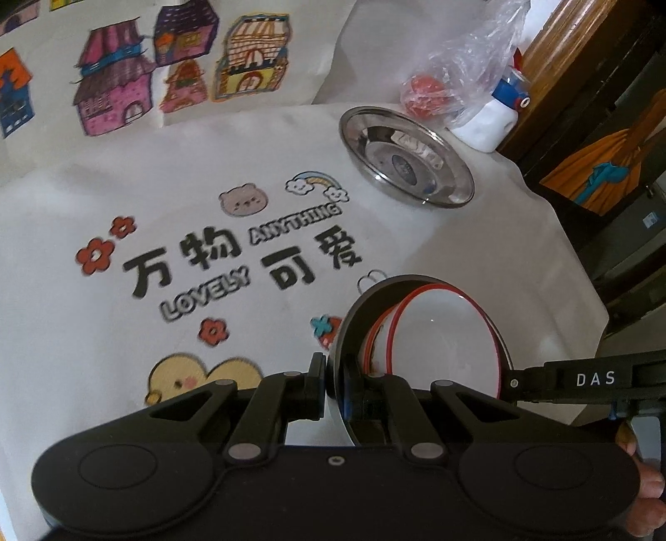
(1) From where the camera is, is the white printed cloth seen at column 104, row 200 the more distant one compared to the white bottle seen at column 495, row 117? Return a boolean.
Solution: False
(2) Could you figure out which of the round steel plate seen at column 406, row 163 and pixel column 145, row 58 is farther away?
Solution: The farther one is the round steel plate seen at column 406, row 163.
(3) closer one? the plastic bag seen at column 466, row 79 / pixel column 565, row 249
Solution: The plastic bag seen at column 466, row 79, by the look of it.
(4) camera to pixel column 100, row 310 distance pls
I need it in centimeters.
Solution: Maybe 16.0 cm.
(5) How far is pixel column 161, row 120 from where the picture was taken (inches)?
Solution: Approximately 9.6 in.
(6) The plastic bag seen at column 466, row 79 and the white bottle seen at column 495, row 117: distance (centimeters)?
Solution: Around 8.7 cm, point to point.
